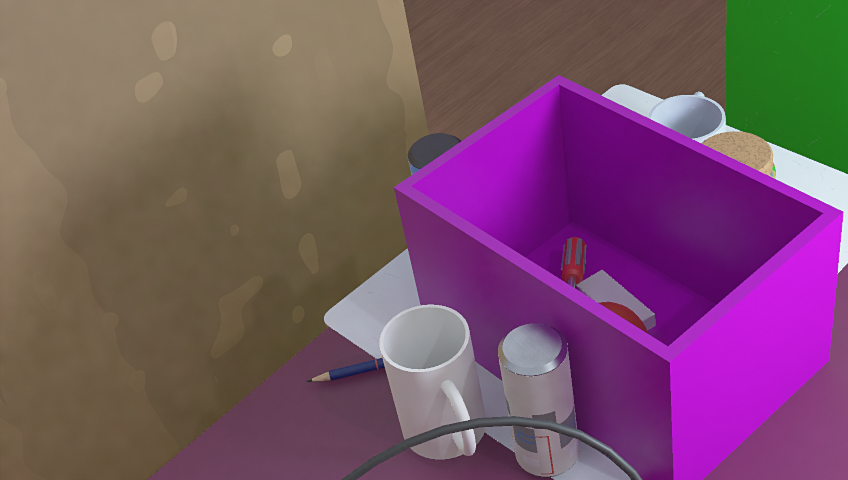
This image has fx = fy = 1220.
The screwdriver @ [573, 261] lies at a distance from the spot at pixel [246, 311] of about 23.7 inches.
The z-distance from the camera to the can @ [539, 396] is 36.2 inches.
For the screwdriver @ [573, 261] versus the spot at pixel [644, 450], the deeper object is the screwdriver @ [573, 261].
From where the picture was taken, the pen @ [350, 370] is about 43.4 inches away.
A string stretched from the can @ [539, 396] to the pen @ [350, 370] would measure 9.4 inches.
In this photo, of the mug @ [434, 386] and the spot at pixel [542, 13], the more distant one is the spot at pixel [542, 13].
